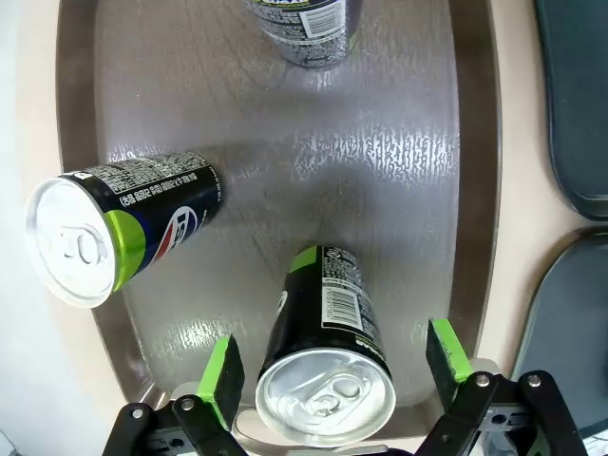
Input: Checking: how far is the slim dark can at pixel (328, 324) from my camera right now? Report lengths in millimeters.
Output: 126 mm, roughly.
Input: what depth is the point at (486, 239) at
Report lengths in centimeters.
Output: Looks like 19.6 cm.
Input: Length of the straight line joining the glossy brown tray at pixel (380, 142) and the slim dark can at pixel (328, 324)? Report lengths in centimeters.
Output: Approximately 12.3 cm.
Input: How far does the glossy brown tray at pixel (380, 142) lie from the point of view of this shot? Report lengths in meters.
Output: Somewhere near 0.202 m.
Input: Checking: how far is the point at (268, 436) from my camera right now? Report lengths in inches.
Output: It's roughly 10.3 in from the lens.
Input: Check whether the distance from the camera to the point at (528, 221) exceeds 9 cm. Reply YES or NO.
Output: YES.
